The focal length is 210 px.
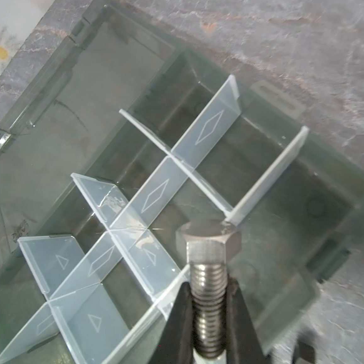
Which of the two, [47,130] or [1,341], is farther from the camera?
[47,130]

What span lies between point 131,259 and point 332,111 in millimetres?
200

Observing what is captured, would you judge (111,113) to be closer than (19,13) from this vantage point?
Yes

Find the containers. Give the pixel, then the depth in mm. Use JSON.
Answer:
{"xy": [274, 194], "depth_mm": 176}

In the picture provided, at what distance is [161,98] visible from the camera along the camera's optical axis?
0.695 feet

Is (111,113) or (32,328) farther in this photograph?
(111,113)

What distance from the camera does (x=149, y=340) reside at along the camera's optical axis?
0.203m

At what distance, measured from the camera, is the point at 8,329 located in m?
0.217

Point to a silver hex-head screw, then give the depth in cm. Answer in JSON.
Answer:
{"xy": [207, 241], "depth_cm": 7.6}

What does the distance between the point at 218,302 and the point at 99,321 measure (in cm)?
16.2

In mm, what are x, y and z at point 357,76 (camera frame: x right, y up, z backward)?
(154, 87, -165)

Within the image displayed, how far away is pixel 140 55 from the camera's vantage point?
26.8 centimetres

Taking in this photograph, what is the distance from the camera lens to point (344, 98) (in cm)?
16.7

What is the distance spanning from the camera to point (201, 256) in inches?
3.04

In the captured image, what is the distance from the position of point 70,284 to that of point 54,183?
14.5cm

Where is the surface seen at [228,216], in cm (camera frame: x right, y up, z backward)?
(3.1, -2.0, -13.5)

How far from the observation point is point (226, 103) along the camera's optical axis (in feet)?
0.550

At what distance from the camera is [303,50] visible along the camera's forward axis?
187 mm

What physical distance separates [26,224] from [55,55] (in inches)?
8.64
